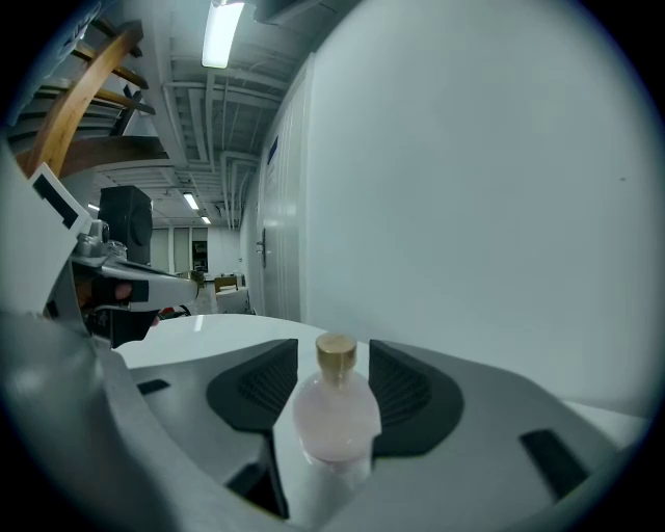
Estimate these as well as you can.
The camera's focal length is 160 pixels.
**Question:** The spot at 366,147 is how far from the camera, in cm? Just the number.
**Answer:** 26.1

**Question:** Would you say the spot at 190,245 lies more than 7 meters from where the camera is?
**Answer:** no

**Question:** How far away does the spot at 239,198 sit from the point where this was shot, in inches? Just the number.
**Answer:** 98.3

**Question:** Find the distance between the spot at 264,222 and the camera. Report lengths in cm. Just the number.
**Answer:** 110.2

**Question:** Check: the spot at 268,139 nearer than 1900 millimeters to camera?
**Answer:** yes

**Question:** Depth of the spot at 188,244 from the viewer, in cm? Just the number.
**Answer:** 295.7

